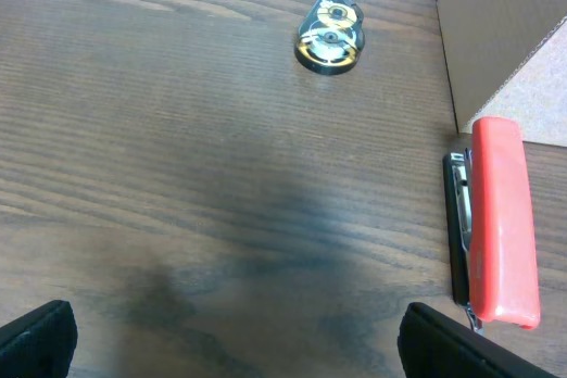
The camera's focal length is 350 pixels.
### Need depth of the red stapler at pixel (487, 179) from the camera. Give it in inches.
~6.5 in

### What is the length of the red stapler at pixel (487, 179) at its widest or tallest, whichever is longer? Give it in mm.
~97 mm

